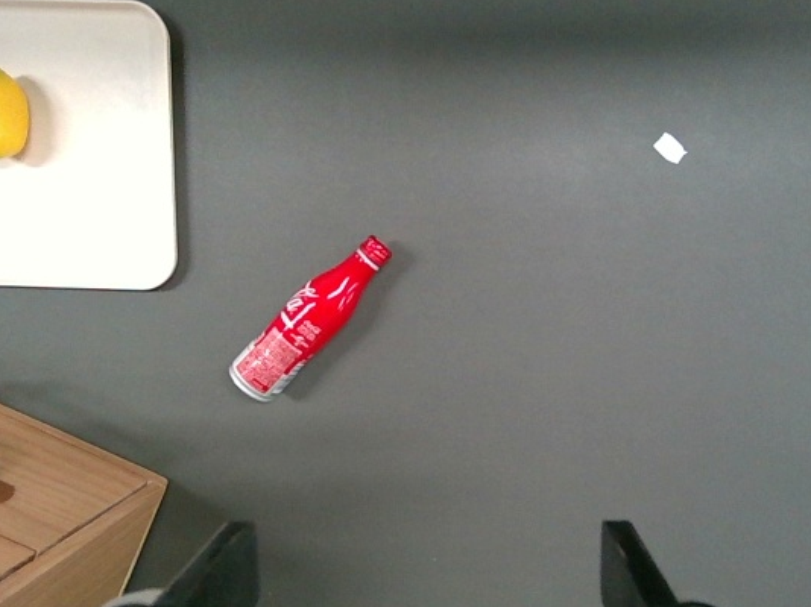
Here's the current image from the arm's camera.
tool-frame planar TCP move to the bottle - left: 117 mm / up: 26 mm
the bottle forward offset from fingertips along the tool axis - 373 mm
